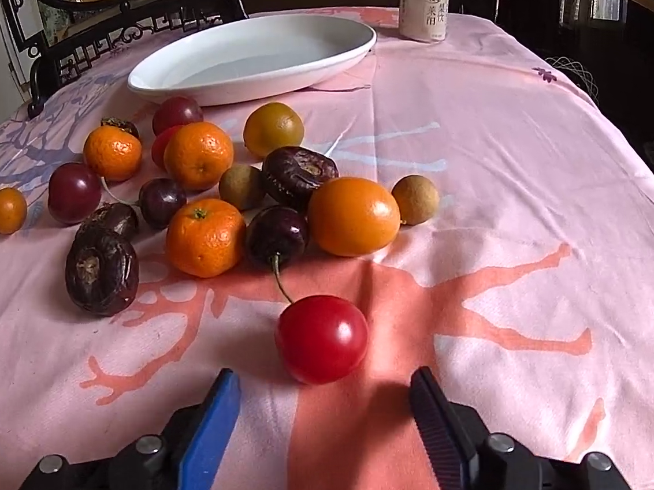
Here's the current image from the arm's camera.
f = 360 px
Reading the image line by line, starting at the top like a page of text, which of the red tomato at (322, 333) or the dark fruit at (293, 172) comes earlier?
A. the dark fruit B. the red tomato

A. the dark fruit

Is `depth(the dark fruit at (293, 172)) - depth(the red tomato at (322, 333))` positive or negative?
A. positive B. negative

A. positive

